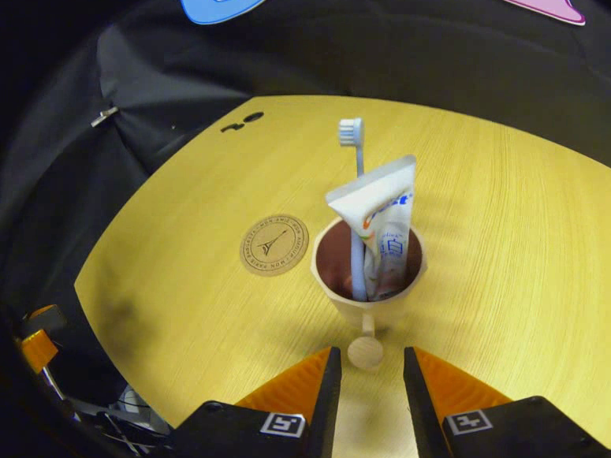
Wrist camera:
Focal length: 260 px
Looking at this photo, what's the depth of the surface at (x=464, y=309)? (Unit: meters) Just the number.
0.196
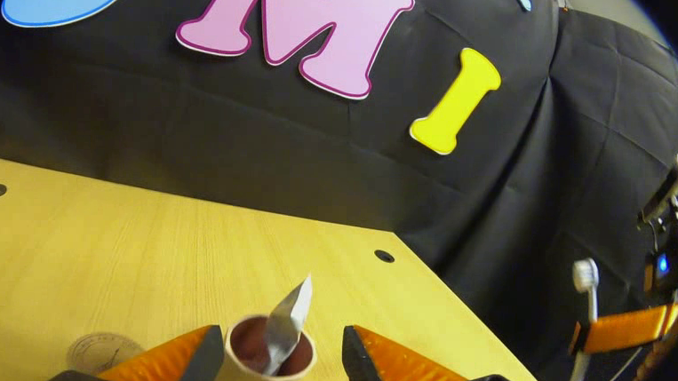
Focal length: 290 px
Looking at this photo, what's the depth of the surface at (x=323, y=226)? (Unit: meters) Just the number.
0.670
